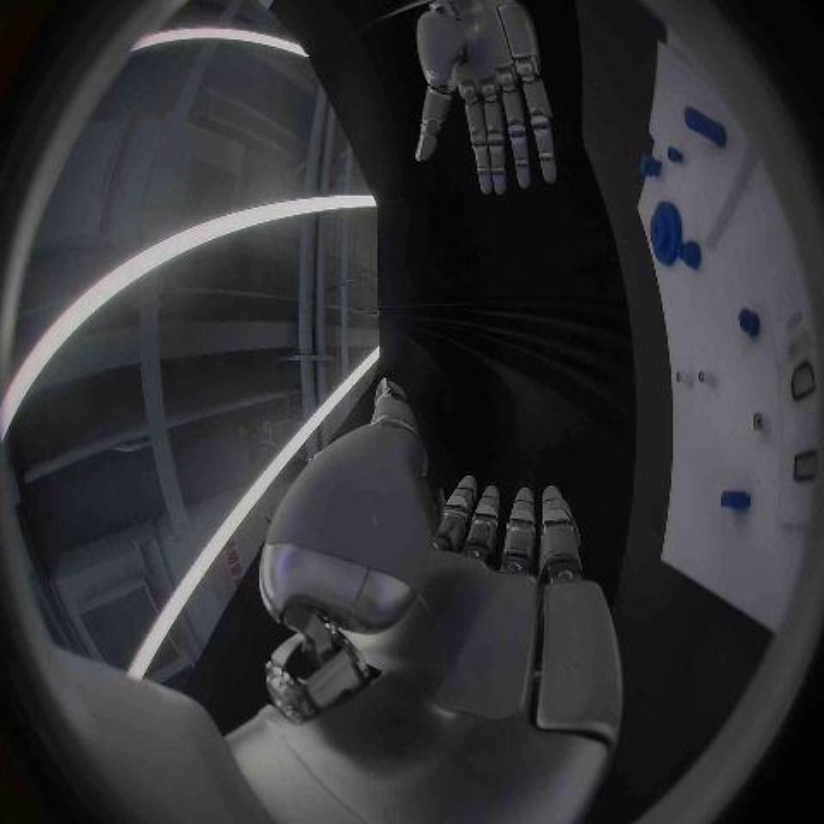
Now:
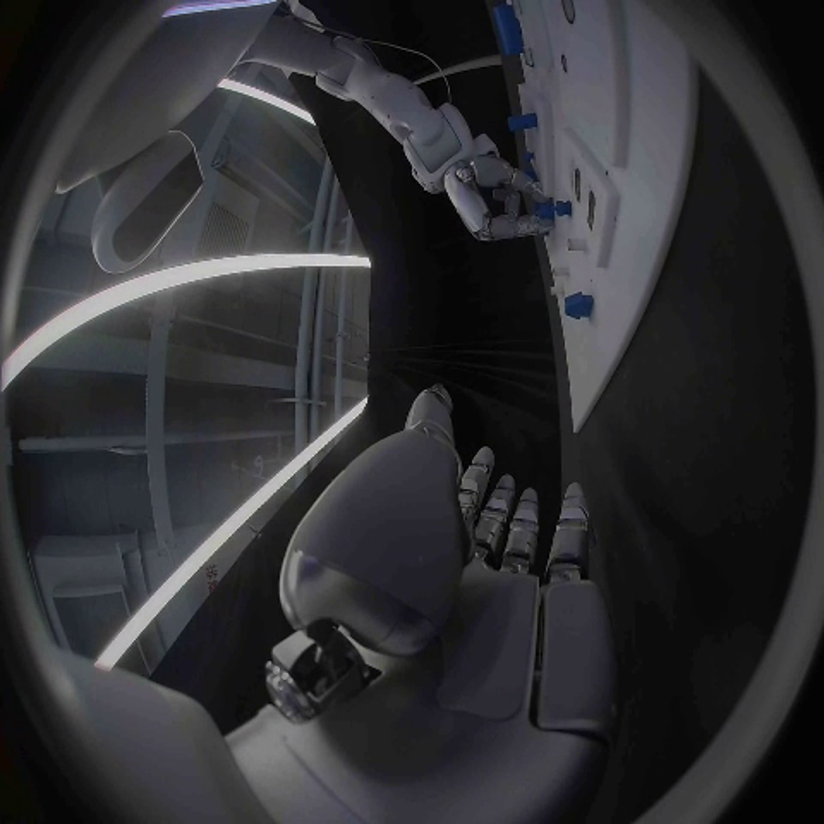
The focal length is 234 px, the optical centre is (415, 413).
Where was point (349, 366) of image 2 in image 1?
[355, 314]
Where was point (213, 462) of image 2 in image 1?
[220, 434]
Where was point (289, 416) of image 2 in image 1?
[295, 374]
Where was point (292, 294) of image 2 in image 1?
[289, 242]
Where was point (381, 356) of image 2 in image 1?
[393, 311]
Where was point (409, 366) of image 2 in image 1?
[425, 325]
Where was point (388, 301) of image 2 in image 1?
[399, 249]
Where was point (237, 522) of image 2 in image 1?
[251, 501]
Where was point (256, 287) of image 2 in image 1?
[249, 242]
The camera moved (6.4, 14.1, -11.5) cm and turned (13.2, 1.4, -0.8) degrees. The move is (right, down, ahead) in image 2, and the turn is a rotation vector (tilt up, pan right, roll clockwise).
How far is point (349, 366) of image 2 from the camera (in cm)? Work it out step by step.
Same point in image 1: (355, 314)
Lens distortion: too large to triangulate
Depth ~ 294.9 cm
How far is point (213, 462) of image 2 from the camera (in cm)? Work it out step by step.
Same point in image 1: (220, 434)
Lens distortion: too large to triangulate
Depth ~ 169.9 cm
